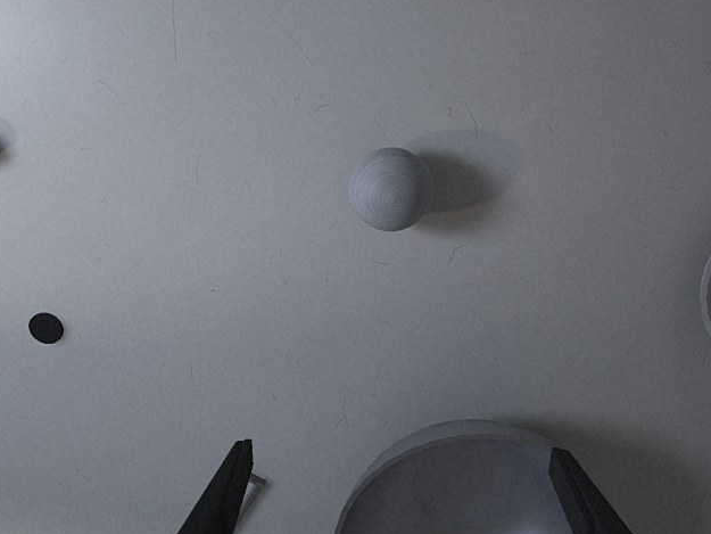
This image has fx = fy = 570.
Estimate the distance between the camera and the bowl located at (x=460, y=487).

Roughly 0.349m from the viewpoint.

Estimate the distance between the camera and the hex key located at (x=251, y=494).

Roughly 0.353m from the viewpoint.

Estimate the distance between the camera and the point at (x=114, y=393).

Roughly 0.336m from the viewpoint.

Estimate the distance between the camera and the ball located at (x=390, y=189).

Roughly 0.253m from the viewpoint.

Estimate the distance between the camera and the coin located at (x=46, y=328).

Roughly 0.321m from the viewpoint.

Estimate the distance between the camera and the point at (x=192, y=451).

Roughly 0.349m from the viewpoint.

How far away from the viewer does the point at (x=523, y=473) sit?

I'd estimate 0.342m.

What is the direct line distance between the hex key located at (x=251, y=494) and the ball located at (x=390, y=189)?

Around 0.217m.

